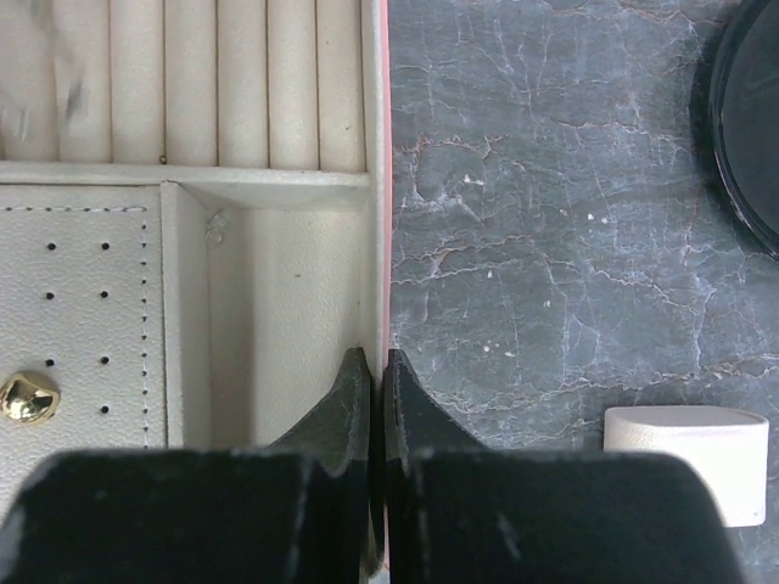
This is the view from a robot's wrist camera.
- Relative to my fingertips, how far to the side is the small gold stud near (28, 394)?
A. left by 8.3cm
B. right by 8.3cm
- A.
